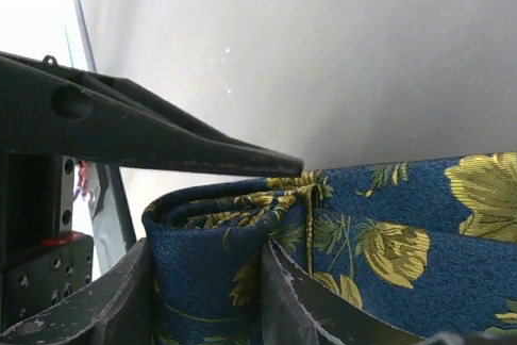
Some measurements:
Do you know how far the fingertips are from the blue floral fabric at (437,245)? A rough figure will do. 7 centimeters
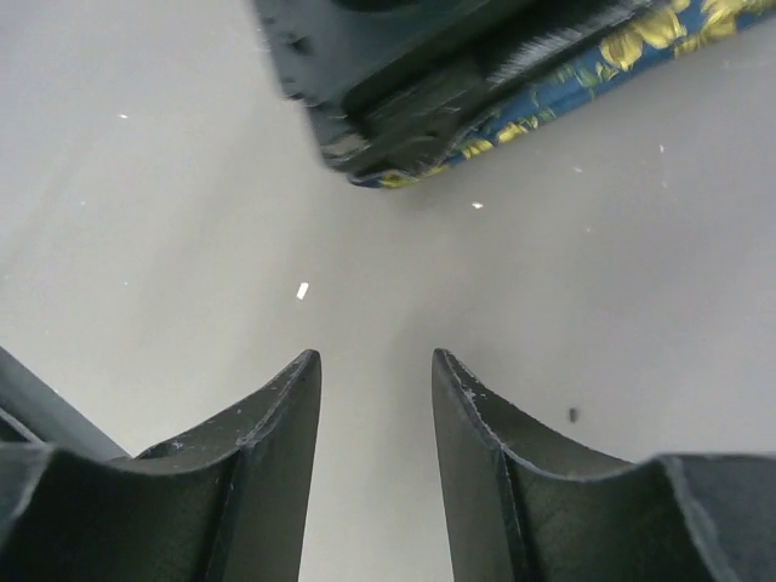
Do you know how far the fingertips are from the blue floral fabric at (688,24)? A rough figure will do. 18 centimeters
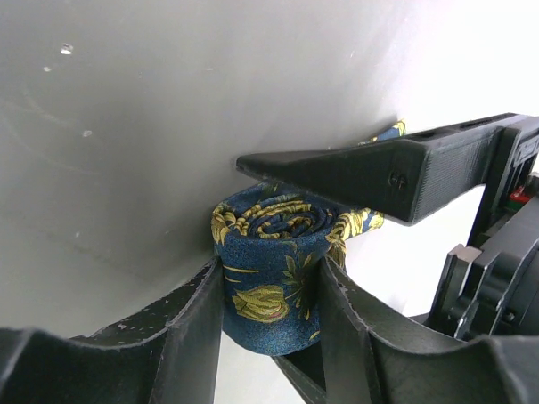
Do you know how far the fingertips are from the blue floral fabric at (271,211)? A rough figure will do. 2 centimeters
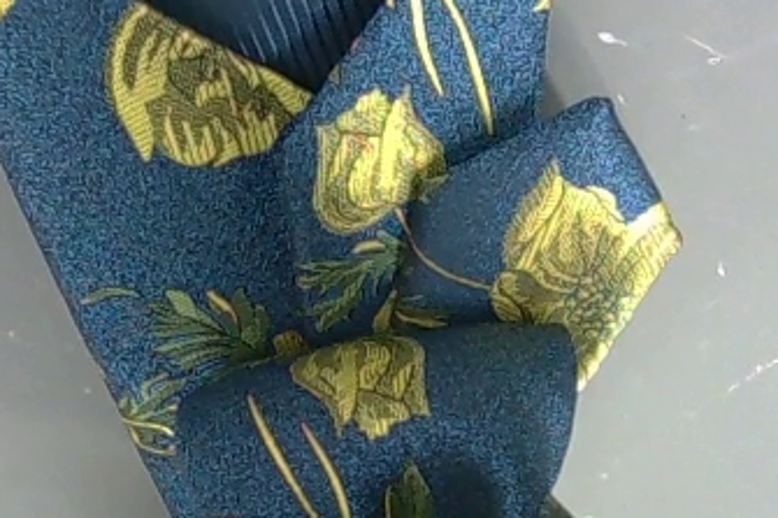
Do you know how far the fingertips are from the blue floral fabric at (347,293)? A rough figure will do. 4 centimeters
